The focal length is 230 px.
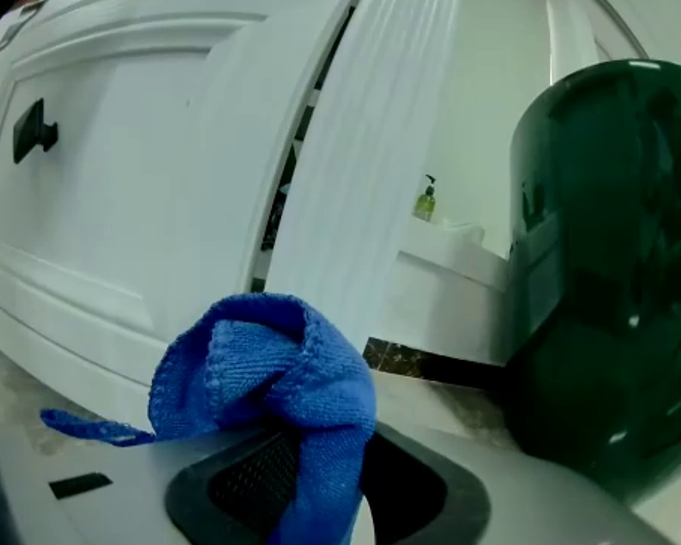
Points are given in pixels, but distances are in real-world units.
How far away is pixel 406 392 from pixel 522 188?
589 mm

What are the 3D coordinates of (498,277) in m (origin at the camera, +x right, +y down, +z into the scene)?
(0.497, 0.005, 0.639)

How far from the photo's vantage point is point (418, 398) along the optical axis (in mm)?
538

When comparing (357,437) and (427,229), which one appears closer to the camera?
(357,437)

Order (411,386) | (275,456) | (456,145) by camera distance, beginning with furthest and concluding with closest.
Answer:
(456,145), (411,386), (275,456)

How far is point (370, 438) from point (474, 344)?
2.436 ft

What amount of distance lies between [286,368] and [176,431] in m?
0.060

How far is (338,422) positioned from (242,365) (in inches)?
1.59

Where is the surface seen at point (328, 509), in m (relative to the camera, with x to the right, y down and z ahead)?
(-0.004, 0.096, 0.064)

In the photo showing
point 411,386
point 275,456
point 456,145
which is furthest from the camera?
point 456,145

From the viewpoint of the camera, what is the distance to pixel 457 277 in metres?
0.627

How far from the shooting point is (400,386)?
1.892 ft

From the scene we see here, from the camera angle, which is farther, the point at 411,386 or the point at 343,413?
the point at 411,386

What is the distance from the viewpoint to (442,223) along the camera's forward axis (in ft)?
2.360

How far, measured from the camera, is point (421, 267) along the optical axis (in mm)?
612

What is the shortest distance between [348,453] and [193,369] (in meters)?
0.077

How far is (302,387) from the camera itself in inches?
2.75

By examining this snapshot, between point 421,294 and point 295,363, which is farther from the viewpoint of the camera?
point 421,294

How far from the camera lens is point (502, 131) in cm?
78.4

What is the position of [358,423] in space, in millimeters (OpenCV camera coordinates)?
(7, 56, 73)

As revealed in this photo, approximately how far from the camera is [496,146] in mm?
788

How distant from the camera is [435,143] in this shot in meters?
0.740

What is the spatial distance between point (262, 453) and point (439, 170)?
903 millimetres
